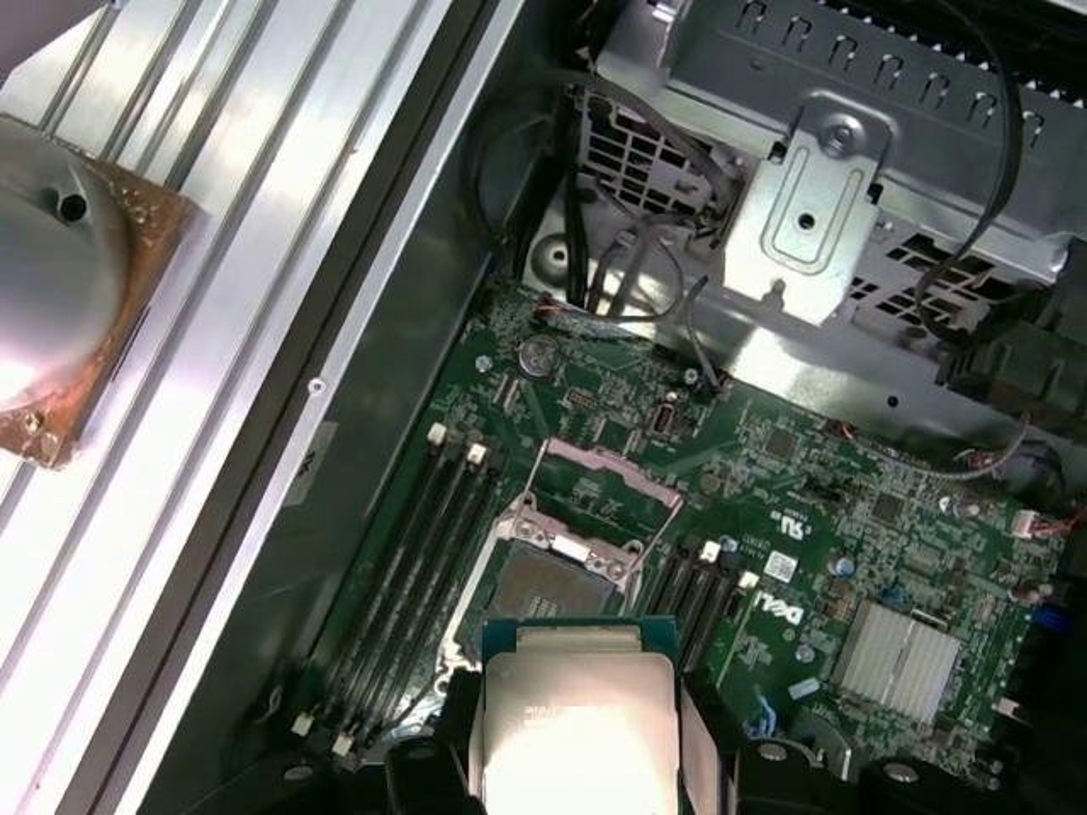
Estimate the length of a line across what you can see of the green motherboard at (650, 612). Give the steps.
Actual size ≈ 29.8 cm
Opposite edges: (382, 498), (973, 750)
Apparent size = sqrt((973 - 382)^2 + (750 - 498)^2) = 642 px
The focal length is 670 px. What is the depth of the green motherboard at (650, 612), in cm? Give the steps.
Depth = focal length * actual size / apparent size = 670 * 29.8 / 642 = 31.1 cm
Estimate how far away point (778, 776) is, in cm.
10.0
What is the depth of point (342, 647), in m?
0.315
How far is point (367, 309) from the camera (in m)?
0.179
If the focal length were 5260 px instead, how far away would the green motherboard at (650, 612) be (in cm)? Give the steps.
Depth = focal length * actual size / apparent size = 5260 * 29.8 / 642 = 244.2 cm
